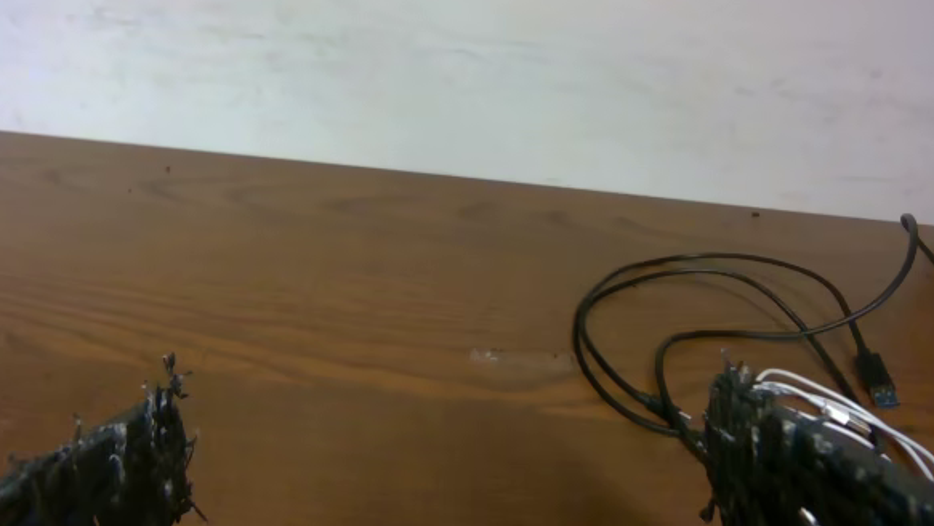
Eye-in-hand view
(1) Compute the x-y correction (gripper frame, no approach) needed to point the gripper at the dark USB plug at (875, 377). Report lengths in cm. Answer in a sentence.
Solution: Aligning the claw with the dark USB plug at (875, 377) in the tool frame takes 30.1 cm to the right and 15.5 cm down.
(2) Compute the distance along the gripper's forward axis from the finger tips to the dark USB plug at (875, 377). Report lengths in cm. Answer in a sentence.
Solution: The fingertips would come level with the dark USB plug at (875, 377) after a forward move of 21.5 cm.
